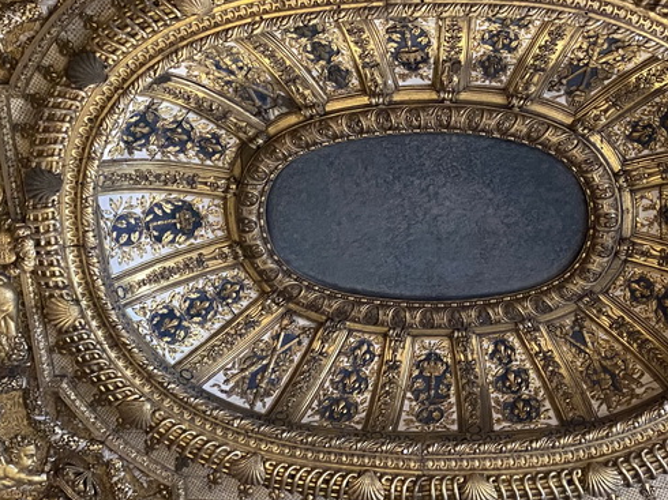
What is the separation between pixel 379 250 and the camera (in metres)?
7.14

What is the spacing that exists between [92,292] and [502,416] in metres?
2.99

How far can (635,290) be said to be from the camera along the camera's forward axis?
6961mm

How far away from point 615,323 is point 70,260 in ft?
12.2

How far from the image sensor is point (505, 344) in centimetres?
727

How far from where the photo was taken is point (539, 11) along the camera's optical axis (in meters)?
5.81

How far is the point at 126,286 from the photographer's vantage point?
7217 mm

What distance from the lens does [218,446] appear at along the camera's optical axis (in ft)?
23.9

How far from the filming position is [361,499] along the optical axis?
7.13m

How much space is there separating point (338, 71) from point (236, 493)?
9.96 feet

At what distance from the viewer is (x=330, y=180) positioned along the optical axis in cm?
700

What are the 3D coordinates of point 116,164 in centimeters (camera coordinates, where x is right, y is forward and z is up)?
(-143, 694, 57)

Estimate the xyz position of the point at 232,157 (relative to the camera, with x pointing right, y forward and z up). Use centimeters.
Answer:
(-69, 714, 64)

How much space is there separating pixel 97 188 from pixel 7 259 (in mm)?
750

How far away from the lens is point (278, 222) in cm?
718

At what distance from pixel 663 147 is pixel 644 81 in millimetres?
515

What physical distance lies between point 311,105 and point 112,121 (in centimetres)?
127

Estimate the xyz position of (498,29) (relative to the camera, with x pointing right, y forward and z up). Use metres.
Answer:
(1.02, 6.24, 1.37)
